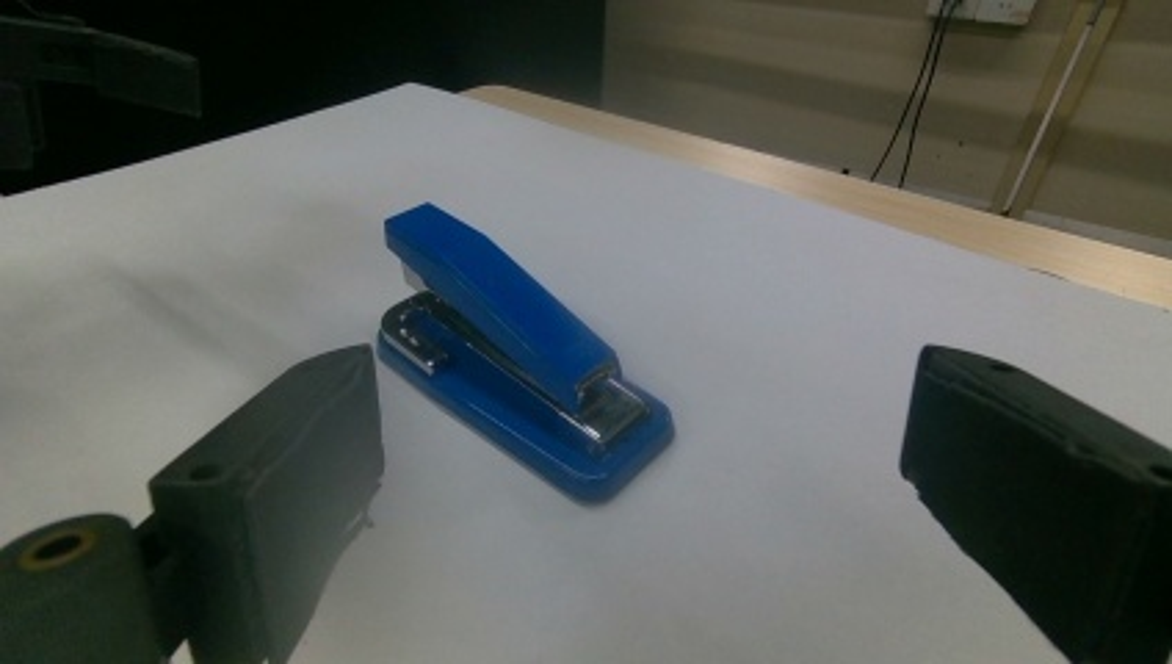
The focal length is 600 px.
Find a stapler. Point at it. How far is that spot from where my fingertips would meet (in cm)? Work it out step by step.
Where the fingertips would meet: pixel (632, 366), depth ≈ 11.2 cm
Stapler: pixel (482, 338), depth ≈ 23.4 cm
Forward = object depth - fingertip depth = 23.4 - 11.2 = 12.2 cm
Right of the fingertips ≈ -4.9 cm
Down from the fingertips ≈ -0.4 cm
Distance = √(forward² + right² + down²) = √(12.2² + (-4.9)² + (-0.4)²) = 13.2 cm
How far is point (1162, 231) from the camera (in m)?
1.13
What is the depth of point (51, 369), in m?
0.27
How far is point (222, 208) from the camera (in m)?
0.39
